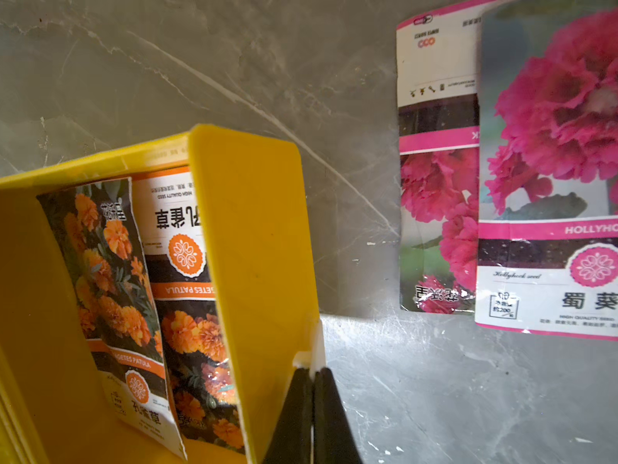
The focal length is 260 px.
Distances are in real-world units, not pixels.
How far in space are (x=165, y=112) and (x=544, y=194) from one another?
28.2 centimetres

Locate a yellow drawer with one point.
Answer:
[258,248]

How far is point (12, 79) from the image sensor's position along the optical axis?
0.288 meters

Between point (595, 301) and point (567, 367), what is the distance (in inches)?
1.90

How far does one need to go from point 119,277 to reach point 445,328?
22.4 cm

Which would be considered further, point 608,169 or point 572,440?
point 572,440

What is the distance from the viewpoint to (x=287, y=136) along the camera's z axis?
0.646 feet

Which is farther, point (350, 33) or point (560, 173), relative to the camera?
point (350, 33)

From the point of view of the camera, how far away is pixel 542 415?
18.4 cm

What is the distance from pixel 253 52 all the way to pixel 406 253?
0.572ft

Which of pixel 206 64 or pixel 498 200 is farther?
pixel 206 64

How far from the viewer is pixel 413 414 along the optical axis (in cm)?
21.9

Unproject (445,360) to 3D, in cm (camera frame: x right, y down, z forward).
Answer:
(10.2, 9.0, 19.7)

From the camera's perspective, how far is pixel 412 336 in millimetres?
202

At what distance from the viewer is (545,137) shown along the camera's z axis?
140 millimetres

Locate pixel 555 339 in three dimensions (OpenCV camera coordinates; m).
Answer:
(0.158, 0.064, 0.169)

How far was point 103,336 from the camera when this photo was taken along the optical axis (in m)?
0.184

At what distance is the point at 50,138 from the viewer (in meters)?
0.291
